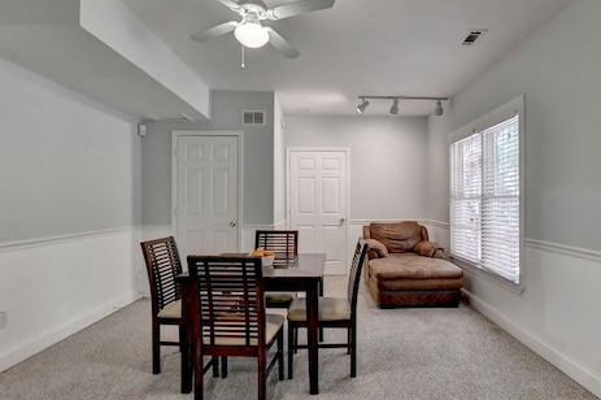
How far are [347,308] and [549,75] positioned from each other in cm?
239

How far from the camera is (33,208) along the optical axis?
11.2ft

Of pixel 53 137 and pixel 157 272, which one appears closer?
pixel 157 272

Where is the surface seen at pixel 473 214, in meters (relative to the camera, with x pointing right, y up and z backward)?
(2.05, -0.17, -4.65)

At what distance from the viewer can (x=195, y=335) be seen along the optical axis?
2.35m

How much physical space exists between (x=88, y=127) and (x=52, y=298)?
5.57 feet

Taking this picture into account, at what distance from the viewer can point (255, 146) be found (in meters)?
5.20

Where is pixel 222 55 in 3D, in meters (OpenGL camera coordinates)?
(-0.76, 1.42, -3.84)

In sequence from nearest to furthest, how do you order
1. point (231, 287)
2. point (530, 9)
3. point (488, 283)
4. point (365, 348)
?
point (231, 287) → point (530, 9) → point (365, 348) → point (488, 283)

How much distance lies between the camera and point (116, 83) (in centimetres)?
353

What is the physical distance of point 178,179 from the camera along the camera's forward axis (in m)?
5.24

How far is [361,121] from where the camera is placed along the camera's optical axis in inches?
256

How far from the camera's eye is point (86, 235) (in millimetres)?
4133

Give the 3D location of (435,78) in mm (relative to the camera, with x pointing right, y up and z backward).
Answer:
(1544, 1388, -4428)

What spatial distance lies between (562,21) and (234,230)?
405 cm

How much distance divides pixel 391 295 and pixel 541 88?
2615 millimetres

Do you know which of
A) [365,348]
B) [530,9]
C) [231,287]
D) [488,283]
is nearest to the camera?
[231,287]

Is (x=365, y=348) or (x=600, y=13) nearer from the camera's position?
(x=600, y=13)

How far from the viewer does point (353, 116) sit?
652cm

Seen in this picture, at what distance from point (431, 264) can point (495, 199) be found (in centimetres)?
114

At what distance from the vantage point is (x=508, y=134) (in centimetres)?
373

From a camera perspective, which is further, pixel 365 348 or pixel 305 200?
pixel 305 200

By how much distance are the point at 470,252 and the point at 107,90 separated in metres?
4.31
